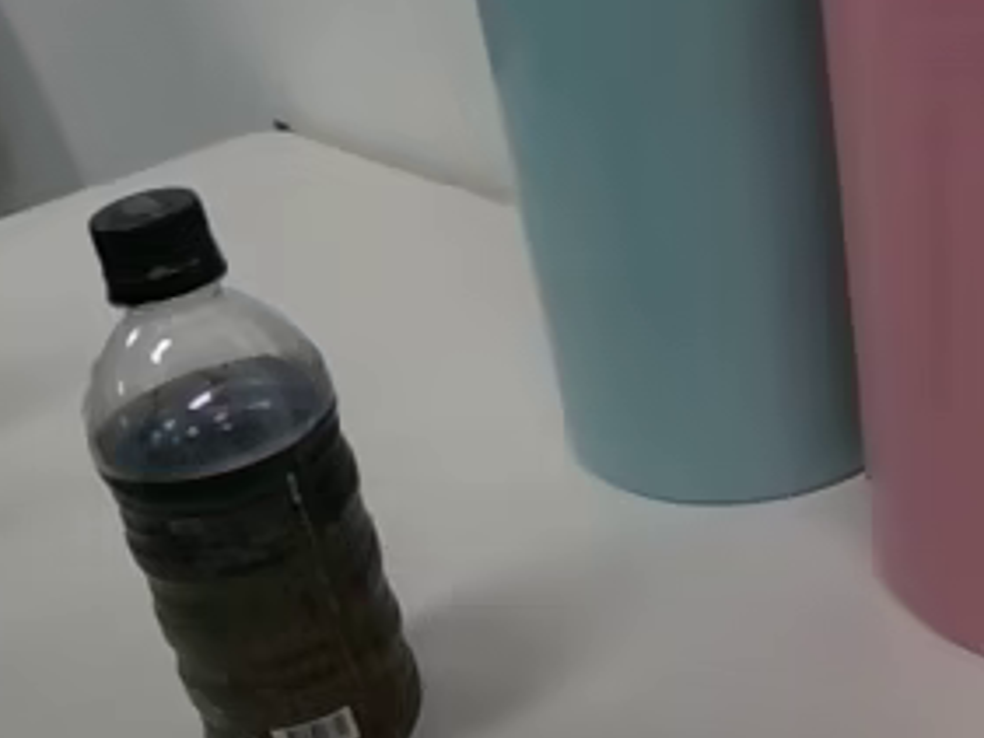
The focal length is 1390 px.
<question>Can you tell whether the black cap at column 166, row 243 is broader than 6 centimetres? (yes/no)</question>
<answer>No</answer>
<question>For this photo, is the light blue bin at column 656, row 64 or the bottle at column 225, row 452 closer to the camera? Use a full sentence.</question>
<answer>Checking the light blue bin at column 656, row 64 against the bottle at column 225, row 452, the one with less depth is the bottle.</answer>
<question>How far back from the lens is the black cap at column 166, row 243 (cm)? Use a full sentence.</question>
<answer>Looking through the camera, the black cap at column 166, row 243 is about 34.9 centimetres away.</answer>
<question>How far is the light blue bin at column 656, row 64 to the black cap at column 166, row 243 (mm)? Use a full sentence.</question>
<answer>From the light blue bin at column 656, row 64 to the black cap at column 166, row 243 it is 170 millimetres.</answer>
